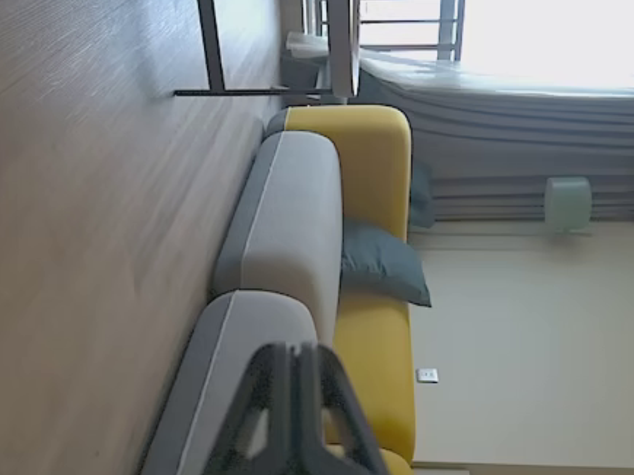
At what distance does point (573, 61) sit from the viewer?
12.899 ft

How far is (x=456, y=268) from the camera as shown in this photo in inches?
145.92

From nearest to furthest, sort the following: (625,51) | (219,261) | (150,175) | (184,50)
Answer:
1. (150,175)
2. (184,50)
3. (219,261)
4. (625,51)

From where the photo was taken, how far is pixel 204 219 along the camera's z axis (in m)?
2.073

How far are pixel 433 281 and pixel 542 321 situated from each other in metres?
0.572

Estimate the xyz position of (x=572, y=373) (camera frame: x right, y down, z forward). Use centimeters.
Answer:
(107.5, 57.9, 299.0)

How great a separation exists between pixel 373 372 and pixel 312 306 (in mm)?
526

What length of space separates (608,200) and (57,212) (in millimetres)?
3495

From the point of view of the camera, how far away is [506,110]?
3792 mm

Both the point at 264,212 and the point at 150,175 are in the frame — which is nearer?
the point at 150,175

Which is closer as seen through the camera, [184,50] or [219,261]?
[184,50]

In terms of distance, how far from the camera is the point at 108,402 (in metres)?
1.333

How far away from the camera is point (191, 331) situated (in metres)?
1.928

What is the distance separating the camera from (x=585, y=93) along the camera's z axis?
3.726 m

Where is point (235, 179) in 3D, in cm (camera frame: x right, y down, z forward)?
(-29.3, -20.1, 249.3)

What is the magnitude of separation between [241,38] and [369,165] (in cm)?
80.5

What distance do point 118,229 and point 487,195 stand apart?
293.2 cm

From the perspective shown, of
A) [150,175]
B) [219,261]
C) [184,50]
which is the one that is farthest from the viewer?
[219,261]

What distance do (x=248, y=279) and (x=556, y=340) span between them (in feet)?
5.648

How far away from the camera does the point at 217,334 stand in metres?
1.787

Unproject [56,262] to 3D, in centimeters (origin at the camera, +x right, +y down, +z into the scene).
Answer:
(-42.2, 4.1, 113.5)

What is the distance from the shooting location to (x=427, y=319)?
3.319 meters
